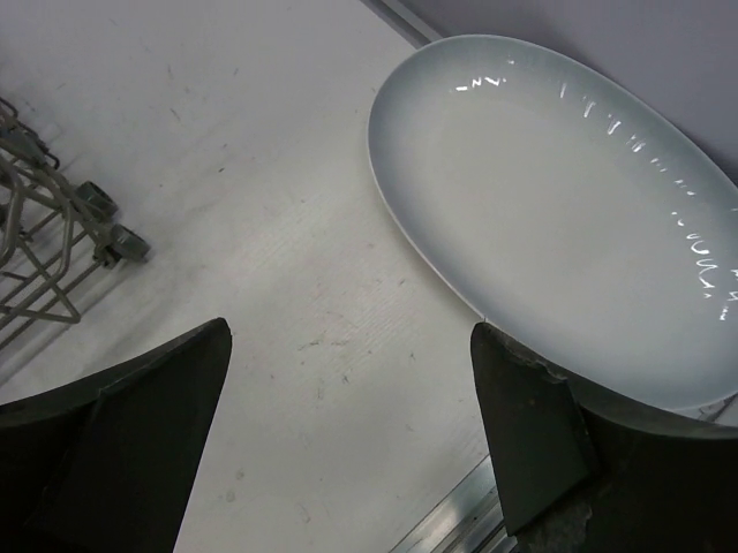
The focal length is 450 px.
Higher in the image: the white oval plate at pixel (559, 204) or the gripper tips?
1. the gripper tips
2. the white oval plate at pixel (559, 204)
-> 2
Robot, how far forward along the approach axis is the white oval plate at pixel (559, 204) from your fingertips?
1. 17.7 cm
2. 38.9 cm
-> 1
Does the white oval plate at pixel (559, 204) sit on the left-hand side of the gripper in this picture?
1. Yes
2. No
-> 2
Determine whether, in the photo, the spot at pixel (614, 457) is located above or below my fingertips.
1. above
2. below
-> 2
